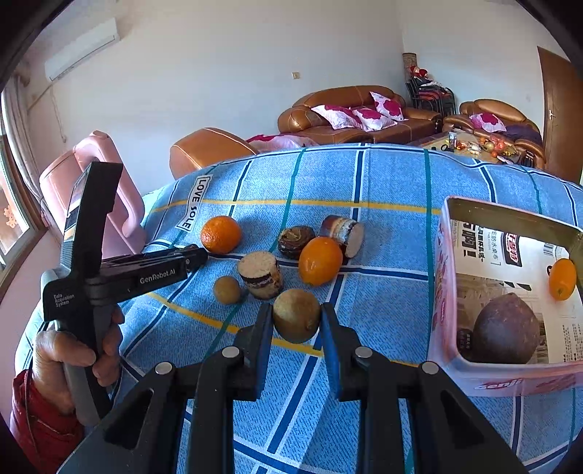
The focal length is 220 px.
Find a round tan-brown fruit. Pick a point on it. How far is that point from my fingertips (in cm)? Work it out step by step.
Where the fingertips would meet: pixel (295, 312), depth ≈ 12.9 cm
Round tan-brown fruit: pixel (297, 320), depth ≈ 10.6 cm
Ahead = object depth − fingertip depth = 10.6 − 12.9 = -2.3 cm
Right of the fingertips ≈ 0.1 cm
Down from the fingertips ≈ -0.3 cm
Straight-line distance = √(ahead² + right² + down²) = √((-2.3)² + 0.1² + (-0.3)²) = 2.3 cm
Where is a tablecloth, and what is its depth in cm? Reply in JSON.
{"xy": [383, 292], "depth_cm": 16.4}
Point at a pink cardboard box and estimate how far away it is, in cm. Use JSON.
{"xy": [443, 292], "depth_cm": 11.8}
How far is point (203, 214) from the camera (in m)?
0.296
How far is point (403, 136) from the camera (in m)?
1.940
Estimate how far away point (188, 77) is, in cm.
146.5
